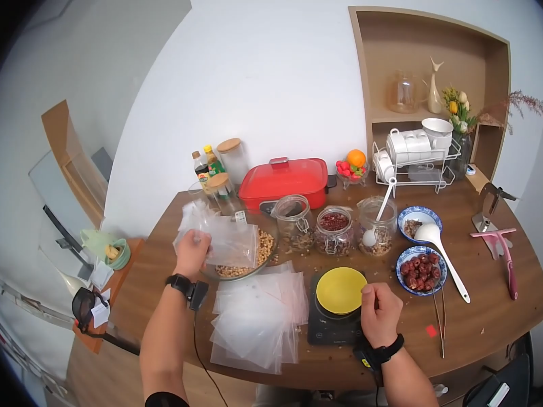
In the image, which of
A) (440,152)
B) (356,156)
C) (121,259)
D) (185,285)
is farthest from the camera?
(121,259)

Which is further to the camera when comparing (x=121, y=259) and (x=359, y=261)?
(x=121, y=259)

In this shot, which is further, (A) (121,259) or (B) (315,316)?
(A) (121,259)

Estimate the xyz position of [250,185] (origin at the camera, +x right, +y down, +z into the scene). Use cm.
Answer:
(-7.7, -6.6, 77.5)

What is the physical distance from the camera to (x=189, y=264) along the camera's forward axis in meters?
0.431

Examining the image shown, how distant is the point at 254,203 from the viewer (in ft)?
2.471

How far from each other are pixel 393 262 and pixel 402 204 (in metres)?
0.249

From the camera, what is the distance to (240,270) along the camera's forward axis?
22.30 inches

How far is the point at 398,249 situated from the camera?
499 mm

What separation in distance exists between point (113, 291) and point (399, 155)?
1697mm

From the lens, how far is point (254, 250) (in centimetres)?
57.5

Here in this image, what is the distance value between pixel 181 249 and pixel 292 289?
28.3cm

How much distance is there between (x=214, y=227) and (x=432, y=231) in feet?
2.230

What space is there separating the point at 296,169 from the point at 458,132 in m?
0.651

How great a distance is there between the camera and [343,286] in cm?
41.5

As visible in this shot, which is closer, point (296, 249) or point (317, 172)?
point (296, 249)

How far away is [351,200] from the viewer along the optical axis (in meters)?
0.731

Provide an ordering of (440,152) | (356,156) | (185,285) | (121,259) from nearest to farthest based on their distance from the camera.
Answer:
1. (185,285)
2. (440,152)
3. (356,156)
4. (121,259)

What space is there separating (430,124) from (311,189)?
0.481 m

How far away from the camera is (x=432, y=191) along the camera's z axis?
62.1 cm

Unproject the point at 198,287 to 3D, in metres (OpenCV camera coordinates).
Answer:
(-0.166, 0.185, 0.418)

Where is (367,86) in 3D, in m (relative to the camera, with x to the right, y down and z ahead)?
(0.337, -0.430, 0.617)

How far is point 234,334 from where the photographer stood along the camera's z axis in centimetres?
45.0
